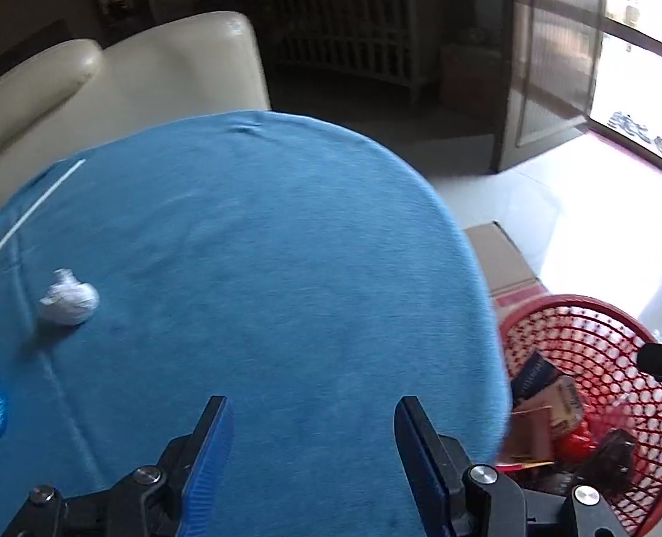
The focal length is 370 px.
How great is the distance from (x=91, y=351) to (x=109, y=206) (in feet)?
0.795

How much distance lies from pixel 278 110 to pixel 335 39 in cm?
55.0

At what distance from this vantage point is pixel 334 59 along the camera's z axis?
1942 millimetres

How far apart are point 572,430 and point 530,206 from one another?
118.9cm

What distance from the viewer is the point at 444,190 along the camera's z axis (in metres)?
1.348

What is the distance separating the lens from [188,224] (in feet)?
1.205

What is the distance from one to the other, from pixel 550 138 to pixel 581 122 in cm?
38.4

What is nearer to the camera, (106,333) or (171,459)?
(171,459)

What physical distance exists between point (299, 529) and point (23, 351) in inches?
12.90

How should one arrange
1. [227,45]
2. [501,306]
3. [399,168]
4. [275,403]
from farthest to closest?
1. [227,45]
2. [501,306]
3. [399,168]
4. [275,403]

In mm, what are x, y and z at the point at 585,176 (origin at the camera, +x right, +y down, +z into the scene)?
(1178, -461, 1377)

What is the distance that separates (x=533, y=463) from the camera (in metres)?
0.227

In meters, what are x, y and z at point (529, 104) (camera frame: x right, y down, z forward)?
(0.804, -0.687, 1.238)

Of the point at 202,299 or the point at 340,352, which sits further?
the point at 202,299

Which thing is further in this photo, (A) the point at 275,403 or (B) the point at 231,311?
(B) the point at 231,311

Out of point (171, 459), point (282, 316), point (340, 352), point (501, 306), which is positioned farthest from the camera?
point (501, 306)

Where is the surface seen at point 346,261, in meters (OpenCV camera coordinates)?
(0.013, -0.006, 0.301)

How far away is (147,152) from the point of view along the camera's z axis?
1.735 ft

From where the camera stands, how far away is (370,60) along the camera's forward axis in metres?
1.769

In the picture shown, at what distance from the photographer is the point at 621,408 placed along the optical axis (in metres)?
0.288

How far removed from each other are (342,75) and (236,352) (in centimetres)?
236.5

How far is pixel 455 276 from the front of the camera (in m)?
0.278

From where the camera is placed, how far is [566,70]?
124.0 cm
